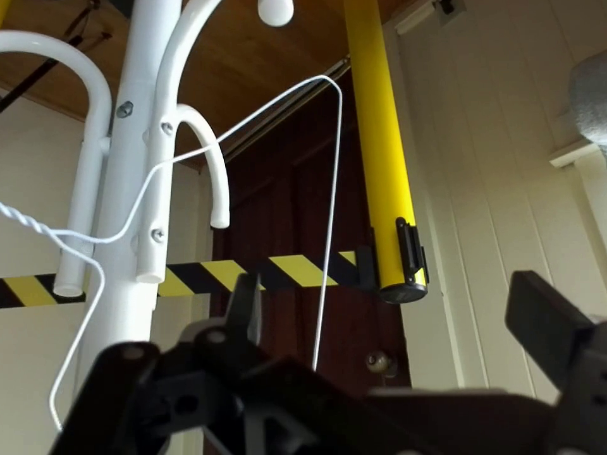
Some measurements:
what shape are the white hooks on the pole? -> they're curved tubes with rounded bends, like upside-down u or j shapes.
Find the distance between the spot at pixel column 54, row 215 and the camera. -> 162 centimeters
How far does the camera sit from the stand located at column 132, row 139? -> 32 centimeters
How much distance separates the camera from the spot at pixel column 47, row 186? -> 165 centimeters
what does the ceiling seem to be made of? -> it looks like it's made of brown wood.
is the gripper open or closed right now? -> it looks open
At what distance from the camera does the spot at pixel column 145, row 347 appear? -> 11 centimeters
